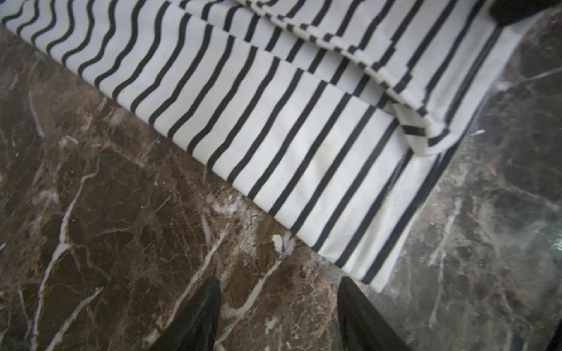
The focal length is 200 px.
[request] Depth estimate for point (x=281, y=151), please.
[reply] approx. 14.5 cm
[request] depth from camera for point (x=356, y=268)
[reply] approx. 12.8 cm
[request] Distance of point (x=400, y=48) from the lens?
[reply] approx. 13.8 cm
[request] the camera and point (x=348, y=248) less than 8 cm apart? Reply YES or NO.
[reply] NO
[request] How far away from the viewer does point (x=262, y=34) sit?
[reply] approx. 15.0 cm
[request] how far away is point (x=217, y=86) from the camera in this shot
[reply] approx. 15.2 cm
